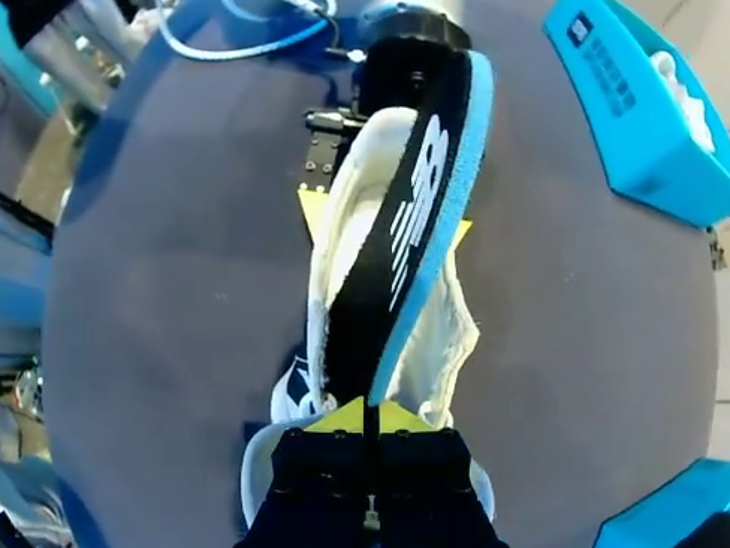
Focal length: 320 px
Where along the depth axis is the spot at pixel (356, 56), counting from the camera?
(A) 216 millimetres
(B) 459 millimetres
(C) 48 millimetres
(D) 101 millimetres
A
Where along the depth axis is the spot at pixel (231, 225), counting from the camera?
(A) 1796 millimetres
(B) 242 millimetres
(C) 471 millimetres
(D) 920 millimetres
B
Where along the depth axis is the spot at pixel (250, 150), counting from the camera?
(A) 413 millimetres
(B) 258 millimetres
B
